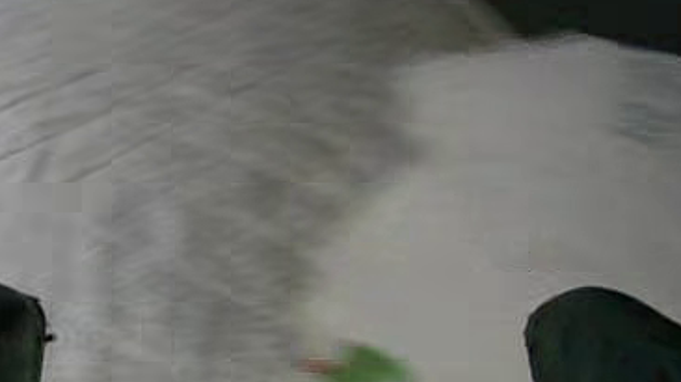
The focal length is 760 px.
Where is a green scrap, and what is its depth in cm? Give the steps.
Location: (365, 369)
Edges: (307, 369), (408, 369)
Apparent span = 408 - 307 = 101 px
True span ~ 5.5 cm
Depth = focal length * true span / apparent span = 760 * 5.5 / 101 = 41.4 cm
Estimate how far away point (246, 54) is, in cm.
102.6
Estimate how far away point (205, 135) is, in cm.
86.0
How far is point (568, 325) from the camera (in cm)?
9.5
